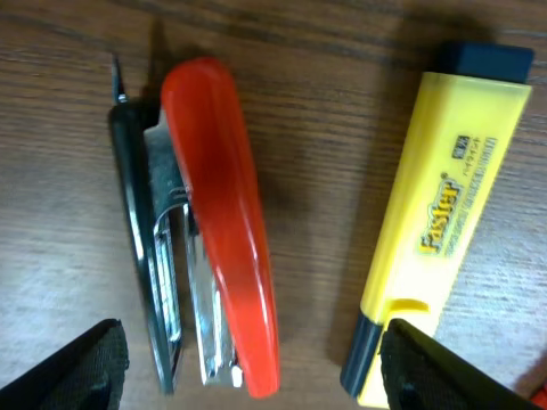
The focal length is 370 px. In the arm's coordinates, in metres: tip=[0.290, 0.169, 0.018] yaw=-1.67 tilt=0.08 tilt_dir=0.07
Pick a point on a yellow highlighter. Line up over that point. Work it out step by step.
Yellow highlighter: pixel (474, 95)
Where the gripper would land: (255, 316)
Gap right in the picture ≈ 0.052 m
Gap up in the picture ≈ 0.059 m
Picture right, in the arm's axes = (cos(yaw), sin(yaw)) = (cos(-1.67), sin(-1.67)) = (-0.099, -0.995)
Picture up, in the arm's axes = (-sin(yaw), cos(yaw)) = (0.995, -0.099)
Move = gap right · picture right + gap up · picture up = 0.052 · (-0.099, -0.995) + 0.059 · (0.995, -0.099) = (0.054, -0.058) m
New position = tip + move = (0.290, 0.169) + (0.054, -0.058) = (0.344, 0.111) m
Distance to move = √(0.054² + (-0.058)²) = 0.079 m
Already lined up (within 0.02 m)? 0.079 ≥ 0.02, so no
